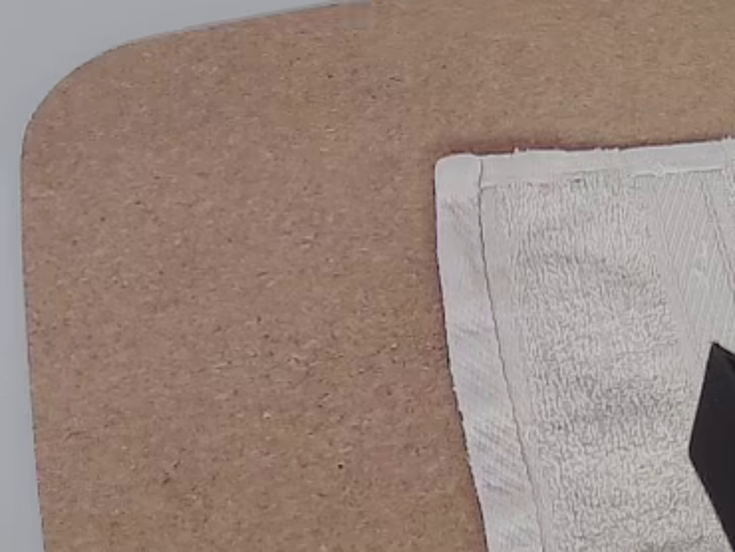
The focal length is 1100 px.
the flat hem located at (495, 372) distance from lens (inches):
11.4
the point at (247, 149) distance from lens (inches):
12.6
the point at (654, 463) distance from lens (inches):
10.9
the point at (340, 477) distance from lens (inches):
11.0
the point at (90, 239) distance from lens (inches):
12.3
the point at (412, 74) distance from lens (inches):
12.9
